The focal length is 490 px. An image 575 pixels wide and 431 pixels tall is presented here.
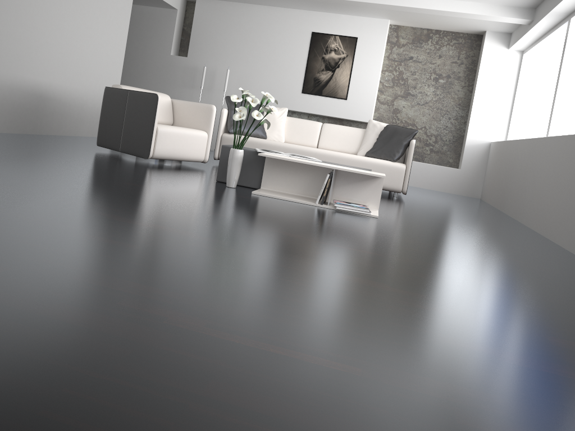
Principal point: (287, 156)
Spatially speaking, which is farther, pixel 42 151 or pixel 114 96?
pixel 114 96

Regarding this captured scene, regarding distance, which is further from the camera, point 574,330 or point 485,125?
point 485,125

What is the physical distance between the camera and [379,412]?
0.98 metres

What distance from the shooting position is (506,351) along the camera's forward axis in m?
1.42

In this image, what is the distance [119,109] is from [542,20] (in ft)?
15.7

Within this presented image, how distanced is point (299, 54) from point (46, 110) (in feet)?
12.8

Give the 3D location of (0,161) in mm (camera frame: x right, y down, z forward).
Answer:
(-1905, 38, 3280)

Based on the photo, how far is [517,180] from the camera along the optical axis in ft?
17.8

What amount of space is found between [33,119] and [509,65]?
6476 millimetres

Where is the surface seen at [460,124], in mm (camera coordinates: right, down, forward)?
(2713, -493, 7767)

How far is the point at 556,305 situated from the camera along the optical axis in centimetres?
202

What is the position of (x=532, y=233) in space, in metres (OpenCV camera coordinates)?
(2.11, 0.67, 4.26)

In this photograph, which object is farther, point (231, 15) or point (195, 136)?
point (231, 15)

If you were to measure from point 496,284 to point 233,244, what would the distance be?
1.18 metres

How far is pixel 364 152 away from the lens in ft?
19.4

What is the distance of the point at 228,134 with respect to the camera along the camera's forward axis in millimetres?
5739

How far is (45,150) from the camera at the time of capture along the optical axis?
14.1ft

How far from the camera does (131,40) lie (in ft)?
28.5

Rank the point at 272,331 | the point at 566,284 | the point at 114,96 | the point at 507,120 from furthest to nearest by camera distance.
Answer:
1. the point at 507,120
2. the point at 114,96
3. the point at 566,284
4. the point at 272,331

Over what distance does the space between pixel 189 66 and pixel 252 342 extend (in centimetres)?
769

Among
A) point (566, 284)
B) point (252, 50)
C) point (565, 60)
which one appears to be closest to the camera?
point (566, 284)

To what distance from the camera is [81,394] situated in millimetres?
869

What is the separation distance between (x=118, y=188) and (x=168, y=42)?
19.7 feet
